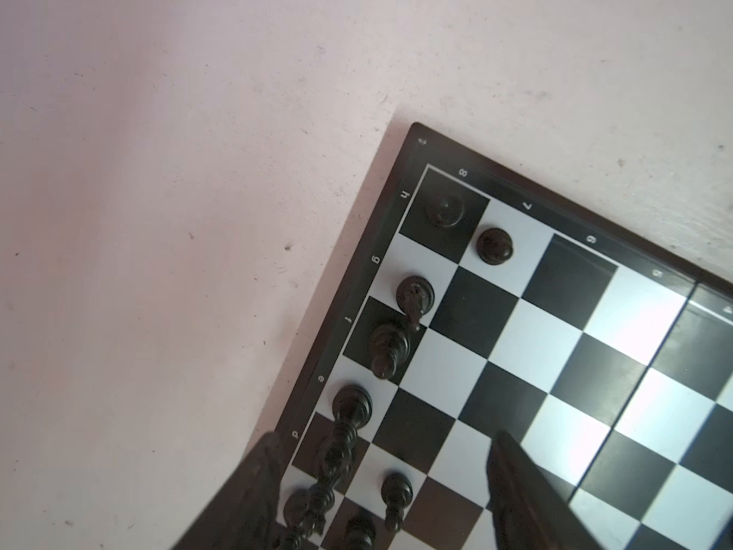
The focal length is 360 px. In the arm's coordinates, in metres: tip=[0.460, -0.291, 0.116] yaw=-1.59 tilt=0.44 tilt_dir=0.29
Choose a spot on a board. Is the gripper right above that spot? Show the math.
Board: at (659, 387)
Spot straight below the gripper: (400, 357)
Offset right in the image ≈ 0.117 m
Offset up in the image ≈ -0.011 m
Image right, in the arm's axes = (cos(yaw), sin(yaw)) = (cos(-1.59), sin(-1.59)) = (-0.019, -1.000)
Image up, in the arm's axes = (-sin(yaw), cos(yaw)) = (1.000, -0.019)
Move = offset right * image right + offset up * image up = 0.117 * (-0.019, -1.000) + (-0.011) * (1.000, -0.019) = (-0.013, -0.117) m
Target = tip + move = (0.460, -0.291) + (-0.013, -0.117) = (0.447, -0.408) m
Length of the move = sqrt((-0.013)^2 + (-0.117)^2) = 0.118 m
Lined up (within 0.02 m)? 0.118 >= 0.02, so no
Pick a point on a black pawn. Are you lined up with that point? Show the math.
Black pawn: at (398, 493)
Spot straight below the gripper: (400, 357)
Offset right in the image ≈ -0.001 m
Offset up in the image ≈ -0.065 m
Image right, in the arm's axes = (cos(yaw), sin(yaw)) = (cos(-1.59), sin(-1.59)) = (-0.019, -1.000)
Image up, in the arm's axes = (-sin(yaw), cos(yaw)) = (1.000, -0.019)
Move = offset right * image right + offset up * image up = -0.001 * (-0.019, -1.000) + (-0.065) * (1.000, -0.019) = (-0.065, 0.002) m
Target = tip + move = (0.460, -0.291) + (-0.065, 0.002) = (0.395, -0.289) m
Length of the move = sqrt((-0.065)^2 + 0.002^2) = 0.065 m
Lined up (within 0.02 m)? 0.065 >= 0.02, so no
